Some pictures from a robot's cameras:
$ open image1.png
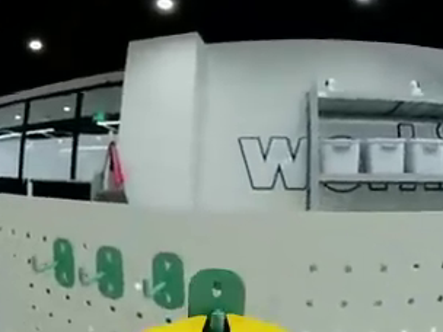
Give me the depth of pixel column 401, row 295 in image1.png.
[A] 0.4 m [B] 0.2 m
B

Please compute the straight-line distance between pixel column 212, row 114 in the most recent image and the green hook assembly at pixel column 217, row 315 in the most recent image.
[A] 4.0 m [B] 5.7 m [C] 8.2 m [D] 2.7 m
D

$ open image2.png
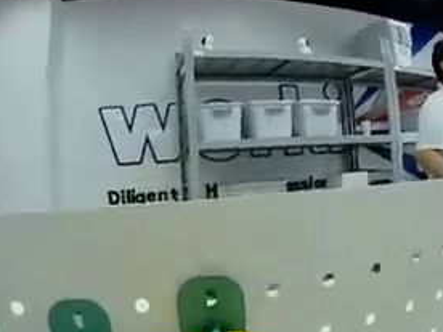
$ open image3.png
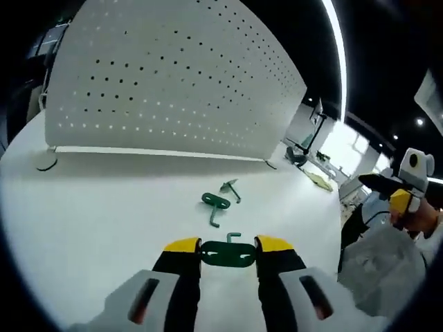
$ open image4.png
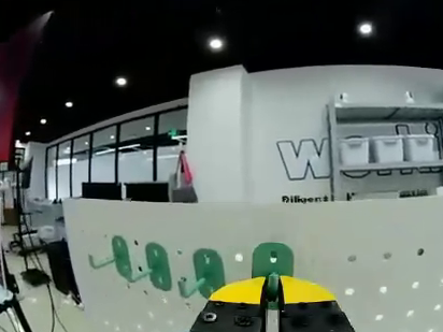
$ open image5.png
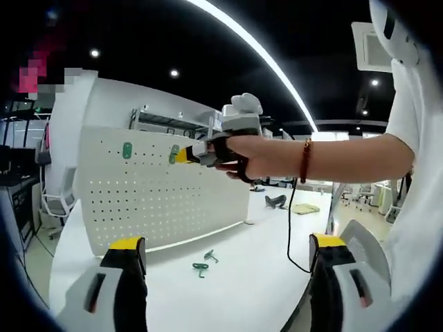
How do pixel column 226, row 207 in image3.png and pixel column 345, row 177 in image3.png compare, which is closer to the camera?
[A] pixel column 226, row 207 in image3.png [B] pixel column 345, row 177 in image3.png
A

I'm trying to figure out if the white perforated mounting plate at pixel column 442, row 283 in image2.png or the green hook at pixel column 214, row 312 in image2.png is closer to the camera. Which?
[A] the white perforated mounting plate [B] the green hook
B

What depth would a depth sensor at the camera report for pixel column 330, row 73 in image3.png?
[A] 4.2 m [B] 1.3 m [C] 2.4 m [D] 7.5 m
C

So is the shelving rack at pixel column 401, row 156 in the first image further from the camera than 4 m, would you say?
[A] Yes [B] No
B

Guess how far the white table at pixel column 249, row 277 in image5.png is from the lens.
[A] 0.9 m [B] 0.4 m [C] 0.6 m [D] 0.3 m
D

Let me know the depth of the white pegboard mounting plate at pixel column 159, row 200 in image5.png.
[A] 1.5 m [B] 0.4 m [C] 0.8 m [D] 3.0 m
B

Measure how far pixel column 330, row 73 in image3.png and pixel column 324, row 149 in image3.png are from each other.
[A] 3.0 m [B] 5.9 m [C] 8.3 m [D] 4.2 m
A

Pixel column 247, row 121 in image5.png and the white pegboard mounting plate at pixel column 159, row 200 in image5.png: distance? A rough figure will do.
0.3 m

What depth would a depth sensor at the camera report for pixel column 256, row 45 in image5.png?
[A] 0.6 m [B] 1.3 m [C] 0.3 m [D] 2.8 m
B

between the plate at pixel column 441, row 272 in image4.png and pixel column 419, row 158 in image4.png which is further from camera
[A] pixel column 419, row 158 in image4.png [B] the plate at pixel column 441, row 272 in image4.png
A

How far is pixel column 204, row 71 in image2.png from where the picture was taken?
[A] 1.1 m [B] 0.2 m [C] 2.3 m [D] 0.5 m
C

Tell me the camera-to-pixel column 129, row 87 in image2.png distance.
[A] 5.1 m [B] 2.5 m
B

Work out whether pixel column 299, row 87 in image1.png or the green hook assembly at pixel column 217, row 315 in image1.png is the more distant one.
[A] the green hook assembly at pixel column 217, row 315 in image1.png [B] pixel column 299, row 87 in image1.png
B

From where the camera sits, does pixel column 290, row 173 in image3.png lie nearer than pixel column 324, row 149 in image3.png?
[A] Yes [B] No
A

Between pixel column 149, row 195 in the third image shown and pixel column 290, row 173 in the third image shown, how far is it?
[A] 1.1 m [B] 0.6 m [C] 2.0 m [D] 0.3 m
B

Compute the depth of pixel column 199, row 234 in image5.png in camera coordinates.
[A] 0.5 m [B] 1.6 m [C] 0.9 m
A

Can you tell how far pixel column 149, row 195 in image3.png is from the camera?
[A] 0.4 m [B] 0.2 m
B

